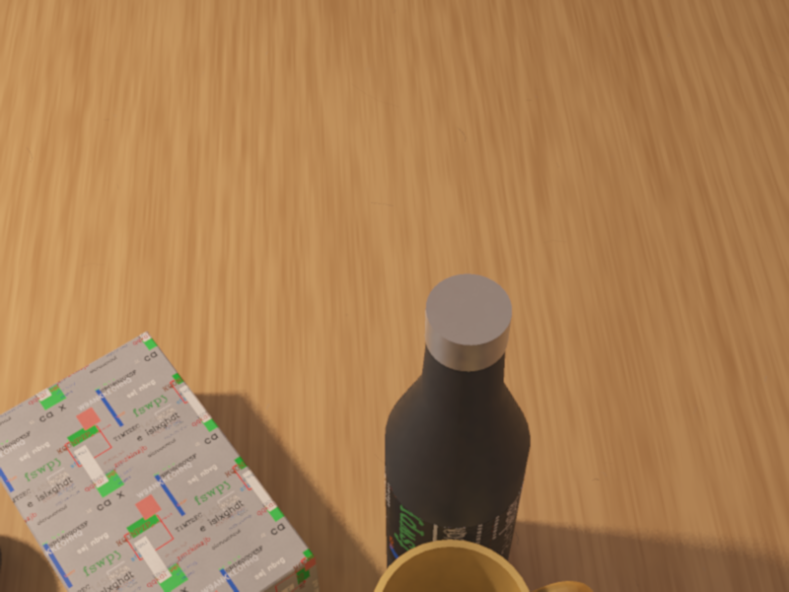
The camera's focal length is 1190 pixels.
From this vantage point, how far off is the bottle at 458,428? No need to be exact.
Somewhere near 45 cm.
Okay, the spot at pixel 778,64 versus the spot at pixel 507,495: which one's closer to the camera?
It looks like the spot at pixel 507,495 is nearer.
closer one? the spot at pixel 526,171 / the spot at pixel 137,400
Going with the spot at pixel 137,400.
